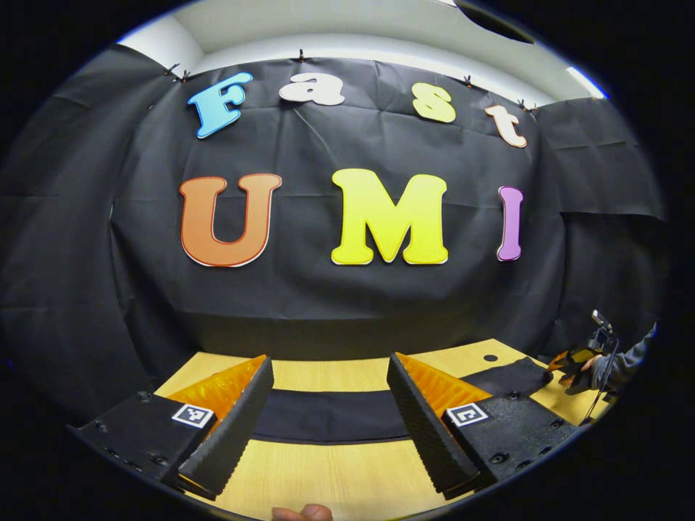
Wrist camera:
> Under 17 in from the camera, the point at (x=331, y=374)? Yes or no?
No
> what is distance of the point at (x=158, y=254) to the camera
20.8 in
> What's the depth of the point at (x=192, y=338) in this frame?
22.7 in
